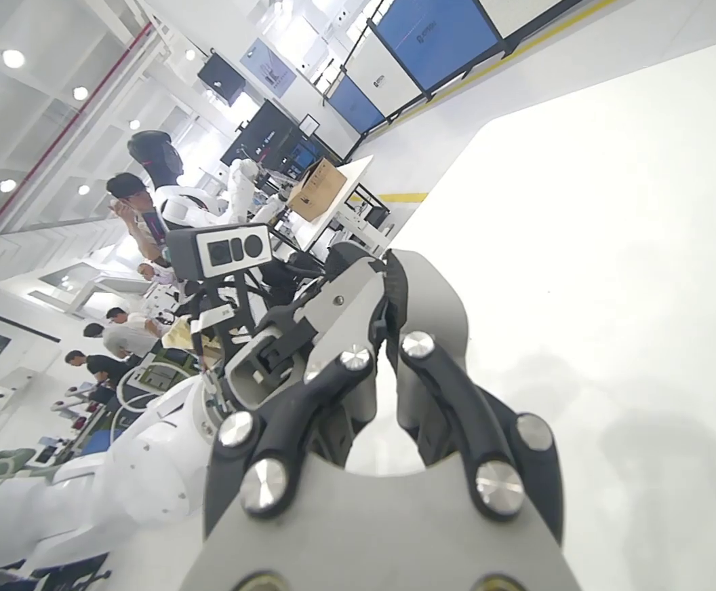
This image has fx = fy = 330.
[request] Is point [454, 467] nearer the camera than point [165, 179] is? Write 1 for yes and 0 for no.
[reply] 1
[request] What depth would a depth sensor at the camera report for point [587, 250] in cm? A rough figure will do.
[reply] 26 centimeters
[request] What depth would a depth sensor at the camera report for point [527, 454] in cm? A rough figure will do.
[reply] 7 centimeters
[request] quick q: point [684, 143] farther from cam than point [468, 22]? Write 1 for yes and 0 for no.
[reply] 0
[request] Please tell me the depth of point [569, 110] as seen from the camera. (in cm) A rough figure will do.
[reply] 39 centimeters
